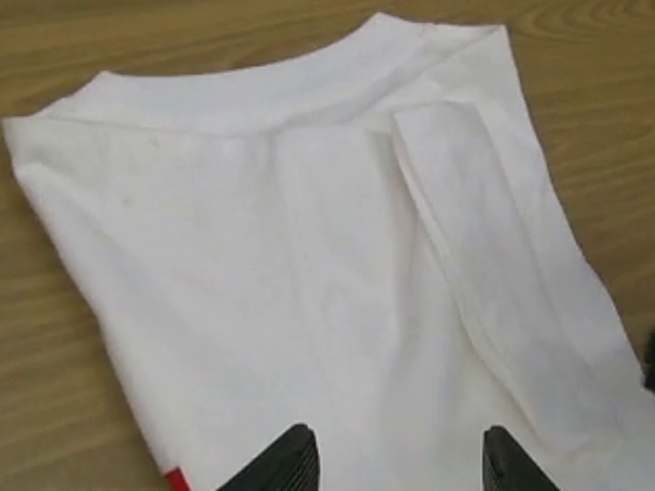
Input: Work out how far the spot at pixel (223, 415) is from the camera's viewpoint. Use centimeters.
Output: 34.9 cm.
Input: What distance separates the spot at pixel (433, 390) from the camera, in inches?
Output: 14.4 in.
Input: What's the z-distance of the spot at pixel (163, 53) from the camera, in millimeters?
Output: 408 mm.
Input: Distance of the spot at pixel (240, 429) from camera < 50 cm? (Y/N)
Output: Y.
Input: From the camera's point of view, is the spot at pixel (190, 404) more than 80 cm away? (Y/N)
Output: N.
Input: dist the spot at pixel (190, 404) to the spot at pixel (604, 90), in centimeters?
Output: 29.3 cm.
